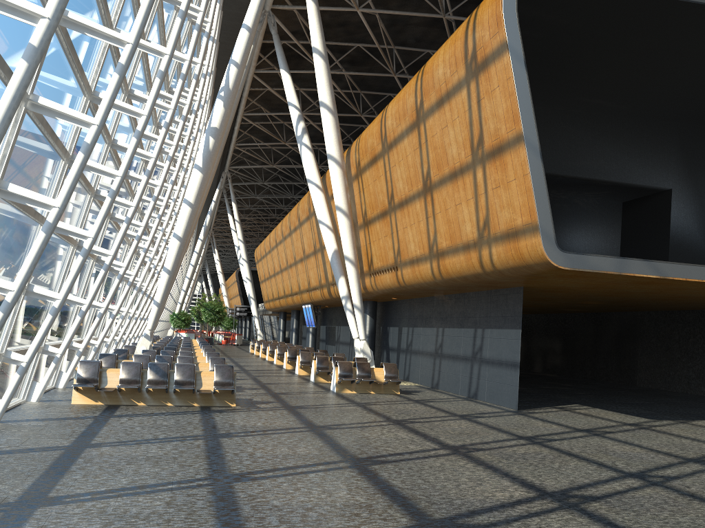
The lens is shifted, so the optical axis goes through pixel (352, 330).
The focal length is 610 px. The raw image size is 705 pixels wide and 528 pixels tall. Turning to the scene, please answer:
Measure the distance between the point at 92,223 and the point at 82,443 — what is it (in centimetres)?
690

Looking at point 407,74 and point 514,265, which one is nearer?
point 514,265

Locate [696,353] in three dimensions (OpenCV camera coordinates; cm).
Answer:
(1288, 90, 2273)

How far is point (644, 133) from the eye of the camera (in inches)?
722

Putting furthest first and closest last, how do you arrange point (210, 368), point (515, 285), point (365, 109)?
point (365, 109) > point (210, 368) > point (515, 285)

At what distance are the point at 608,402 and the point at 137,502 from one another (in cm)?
1553

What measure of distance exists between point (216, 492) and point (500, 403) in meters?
10.7

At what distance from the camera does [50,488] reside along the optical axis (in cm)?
612

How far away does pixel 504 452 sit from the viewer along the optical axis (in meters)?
9.24

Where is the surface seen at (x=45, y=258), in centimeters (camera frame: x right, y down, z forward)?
(-537, -124, 1061)

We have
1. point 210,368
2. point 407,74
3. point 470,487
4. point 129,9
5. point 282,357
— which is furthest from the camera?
point 407,74

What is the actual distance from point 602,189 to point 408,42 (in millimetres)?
18797

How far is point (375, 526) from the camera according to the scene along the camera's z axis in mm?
5429

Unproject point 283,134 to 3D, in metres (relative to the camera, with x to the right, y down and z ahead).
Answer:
(-5.52, -15.77, 48.91)

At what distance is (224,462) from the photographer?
25.2ft

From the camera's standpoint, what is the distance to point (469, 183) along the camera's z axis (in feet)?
42.2

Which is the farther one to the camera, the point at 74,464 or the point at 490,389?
the point at 490,389

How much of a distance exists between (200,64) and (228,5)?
9671 millimetres

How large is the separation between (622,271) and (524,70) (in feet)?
13.3

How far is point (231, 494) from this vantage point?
6.22 m

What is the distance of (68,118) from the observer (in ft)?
24.3

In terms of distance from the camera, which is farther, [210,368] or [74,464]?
[210,368]

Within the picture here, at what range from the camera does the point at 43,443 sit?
830 centimetres
